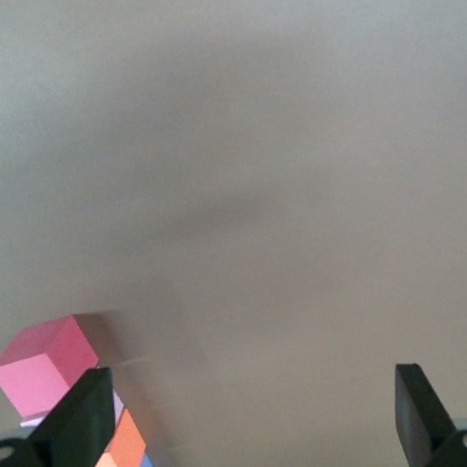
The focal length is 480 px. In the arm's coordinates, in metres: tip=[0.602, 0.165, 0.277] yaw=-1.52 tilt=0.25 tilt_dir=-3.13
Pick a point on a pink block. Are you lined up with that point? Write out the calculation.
Pink block: at (46, 357)
Going straight down, the gripper lands at: (275, 152)
Error right in the picture ≈ -0.207 m
Error up in the picture ≈ -0.170 m
Picture right, in the arm's axes = (cos(yaw), sin(yaw)) = (cos(-1.52), sin(-1.52)) = (0.051, -0.999)
Picture up, in the arm's axes = (-sin(yaw), cos(yaw)) = (0.999, 0.051)
Move = error right · picture right + error up · picture up = -0.207 · (0.051, -0.999) + (-0.170) · (0.999, 0.051) = (-0.180, 0.198) m
Goal = tip + move = (0.602, 0.165) + (-0.180, 0.198) = (0.422, 0.363) m
Distance to move = √((-0.180)² + 0.198²) = 0.268 m
Lined up (within 0.02 m)? 0.268 ≥ 0.02, so no
